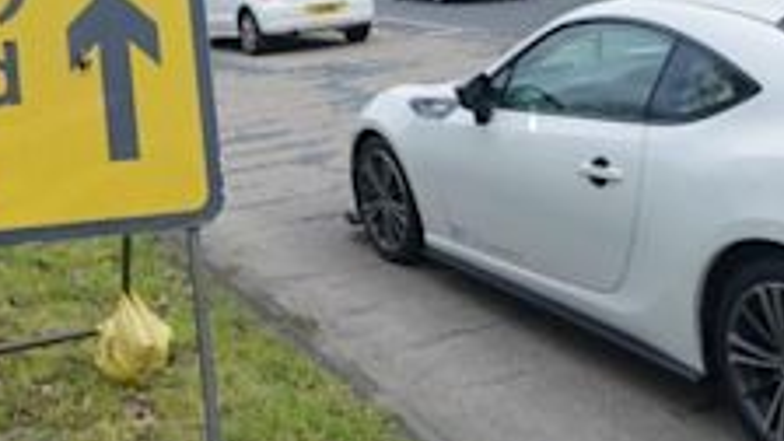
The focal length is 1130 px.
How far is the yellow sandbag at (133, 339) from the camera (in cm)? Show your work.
Opposite edges: (133, 293), (133, 384)
Actual size ≈ 31.9 cm
Size in pixels = 384 - 293 = 91 px
Distance = focal length × actual size / size in pixels = 1130 × 31.9 / 91 = 396.1 cm
